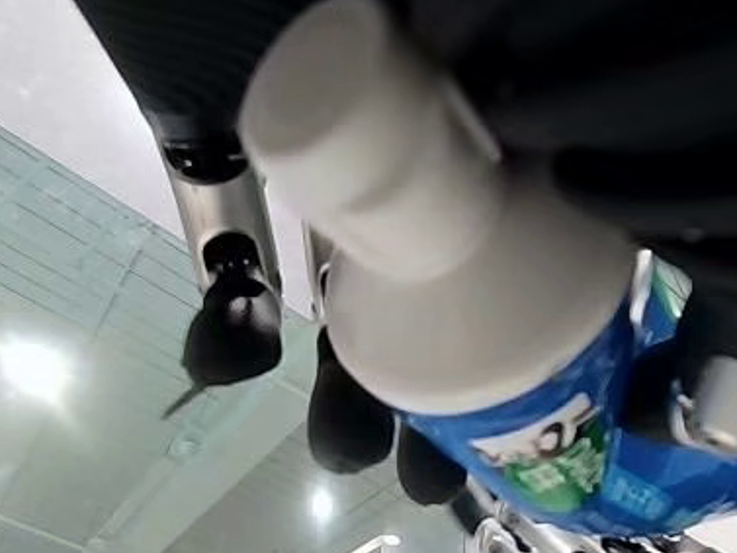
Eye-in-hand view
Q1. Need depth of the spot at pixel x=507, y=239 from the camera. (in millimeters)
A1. 75 mm

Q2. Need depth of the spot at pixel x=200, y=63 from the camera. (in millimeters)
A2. 72 mm

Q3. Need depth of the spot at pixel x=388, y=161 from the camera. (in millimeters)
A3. 62 mm

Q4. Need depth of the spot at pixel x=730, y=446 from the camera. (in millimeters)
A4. 84 mm

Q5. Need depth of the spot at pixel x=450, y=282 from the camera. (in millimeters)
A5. 78 mm

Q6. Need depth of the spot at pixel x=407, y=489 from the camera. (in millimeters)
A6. 129 mm

